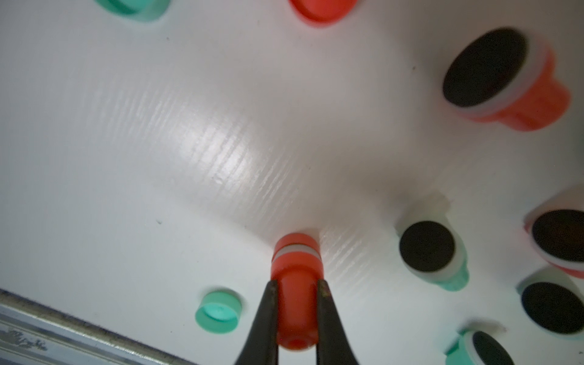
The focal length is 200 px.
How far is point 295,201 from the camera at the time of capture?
10.3 centimetres

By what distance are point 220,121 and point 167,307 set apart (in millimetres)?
118

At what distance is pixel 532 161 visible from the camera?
97 mm

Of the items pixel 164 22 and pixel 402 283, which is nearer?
pixel 164 22

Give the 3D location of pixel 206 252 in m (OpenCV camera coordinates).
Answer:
(-0.051, 0.038, 0.114)

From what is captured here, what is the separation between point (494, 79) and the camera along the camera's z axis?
0.07 m

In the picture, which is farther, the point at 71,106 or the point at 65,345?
the point at 65,345

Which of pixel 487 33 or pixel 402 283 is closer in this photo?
pixel 487 33

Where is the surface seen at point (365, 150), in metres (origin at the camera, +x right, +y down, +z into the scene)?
(0.032, -0.012, 0.094)

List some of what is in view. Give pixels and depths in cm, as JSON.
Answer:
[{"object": "red cap", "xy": [295, 242], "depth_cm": 10.5}, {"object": "uncapped red stamp", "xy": [502, 79], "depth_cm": 6.6}, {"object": "uncapped green stamp", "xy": [433, 253], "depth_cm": 9.1}, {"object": "white table", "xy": [157, 141], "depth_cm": 9.1}, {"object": "loose green cap", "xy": [218, 311], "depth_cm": 12.9}]

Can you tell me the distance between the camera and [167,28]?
7.5 centimetres

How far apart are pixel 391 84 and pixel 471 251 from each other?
0.10m

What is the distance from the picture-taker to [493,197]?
0.343 feet

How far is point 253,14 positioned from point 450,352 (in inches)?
9.14

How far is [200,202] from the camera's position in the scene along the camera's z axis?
102 mm

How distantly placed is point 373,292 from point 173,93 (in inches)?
5.80

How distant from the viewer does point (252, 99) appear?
8.5 centimetres

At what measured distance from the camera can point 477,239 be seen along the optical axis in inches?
4.51
